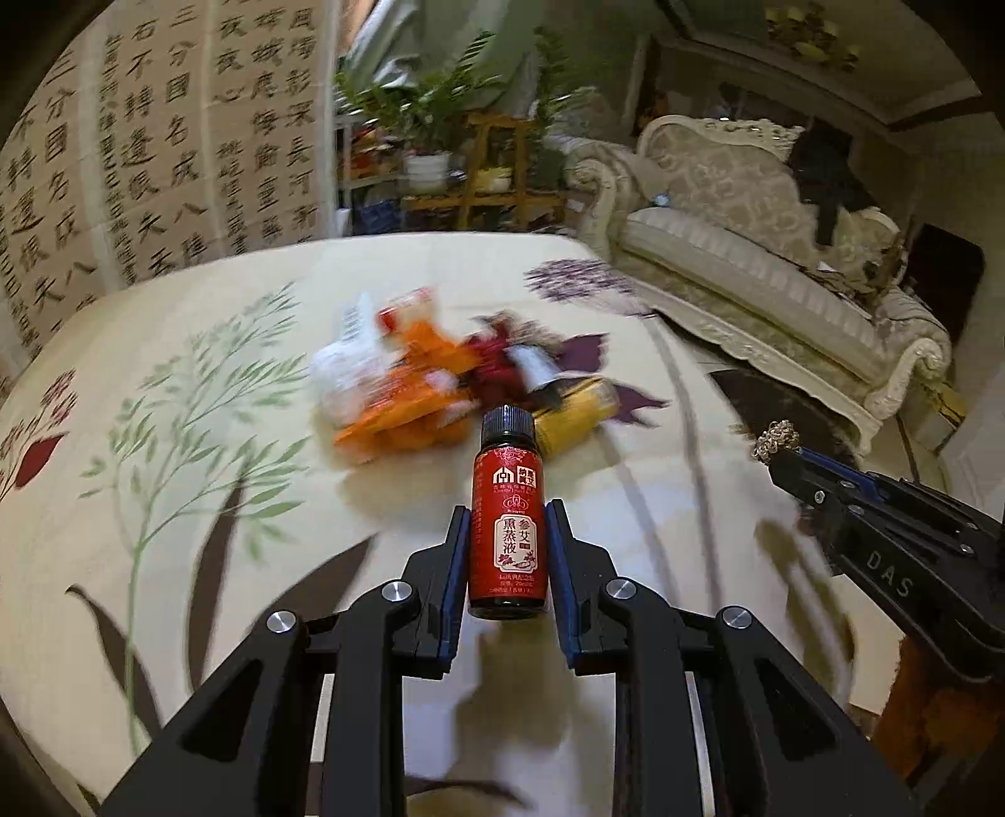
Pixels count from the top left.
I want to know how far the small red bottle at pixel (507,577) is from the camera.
0.100 m
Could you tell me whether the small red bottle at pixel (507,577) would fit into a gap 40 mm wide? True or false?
true
